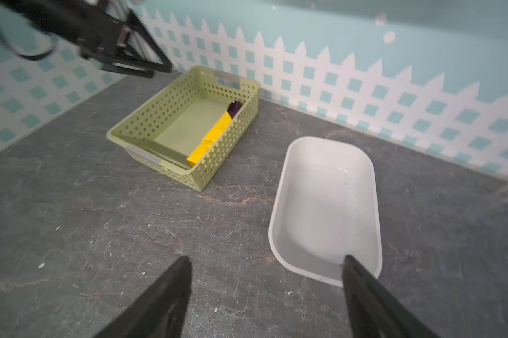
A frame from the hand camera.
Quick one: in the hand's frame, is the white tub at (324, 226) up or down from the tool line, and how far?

17.4 centimetres down

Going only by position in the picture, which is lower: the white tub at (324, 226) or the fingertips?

The fingertips

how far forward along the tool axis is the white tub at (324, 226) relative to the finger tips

20.4 centimetres

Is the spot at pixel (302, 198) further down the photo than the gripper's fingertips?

No

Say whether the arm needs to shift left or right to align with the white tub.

Right

